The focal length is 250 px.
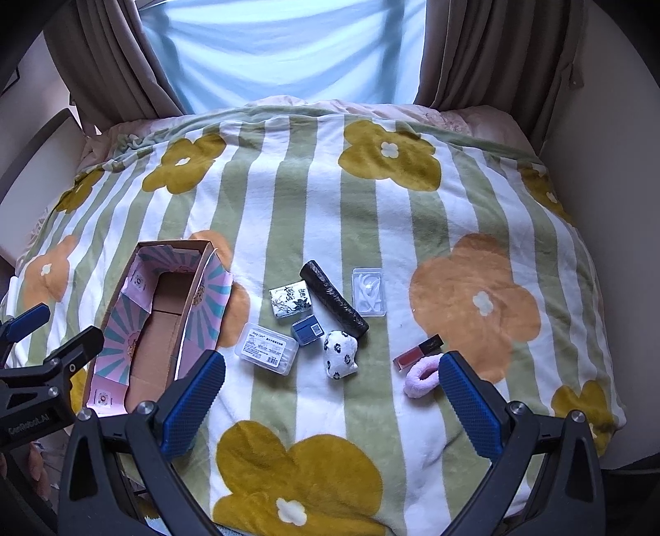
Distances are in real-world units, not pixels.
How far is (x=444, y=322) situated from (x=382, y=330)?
0.108m

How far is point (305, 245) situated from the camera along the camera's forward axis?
18.11 inches

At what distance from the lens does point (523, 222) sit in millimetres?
399

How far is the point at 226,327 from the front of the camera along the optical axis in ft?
1.277

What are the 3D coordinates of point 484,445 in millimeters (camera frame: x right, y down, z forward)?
(54, 58, 62)

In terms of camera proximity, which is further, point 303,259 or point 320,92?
point 320,92

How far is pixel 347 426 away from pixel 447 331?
218 mm

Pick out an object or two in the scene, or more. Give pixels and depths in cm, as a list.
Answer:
- empty cardboard box (155, 326): 38.0 cm
- patterned pouch (339, 355): 34.3 cm

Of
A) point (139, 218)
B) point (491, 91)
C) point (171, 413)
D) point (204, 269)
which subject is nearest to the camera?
point (171, 413)

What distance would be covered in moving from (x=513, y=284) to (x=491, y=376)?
0.191 metres

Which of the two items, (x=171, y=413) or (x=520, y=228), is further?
(x=520, y=228)

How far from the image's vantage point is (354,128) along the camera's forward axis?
1.877 ft

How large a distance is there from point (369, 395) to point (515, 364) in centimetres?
26.2

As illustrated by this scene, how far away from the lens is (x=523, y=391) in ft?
0.980

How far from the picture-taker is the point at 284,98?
24.99 inches

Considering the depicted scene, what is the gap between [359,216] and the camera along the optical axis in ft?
1.544

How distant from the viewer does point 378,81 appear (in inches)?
30.59

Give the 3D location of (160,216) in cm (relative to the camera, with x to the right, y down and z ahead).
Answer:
(-40.1, -15.1, 48.3)
